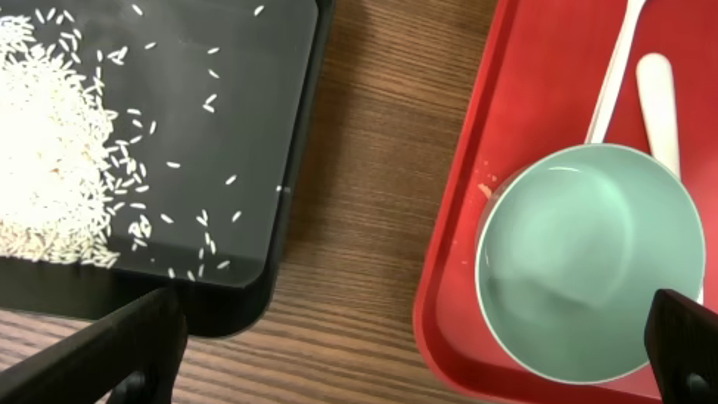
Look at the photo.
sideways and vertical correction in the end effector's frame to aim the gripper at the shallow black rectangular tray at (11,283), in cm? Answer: 19.0cm to the left, then 8.3cm down
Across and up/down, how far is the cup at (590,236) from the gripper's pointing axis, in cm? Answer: 9.9cm to the right, then 9.7cm down
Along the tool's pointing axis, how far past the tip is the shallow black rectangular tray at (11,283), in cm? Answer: around 9.8cm
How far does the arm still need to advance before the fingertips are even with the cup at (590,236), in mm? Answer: around 154mm
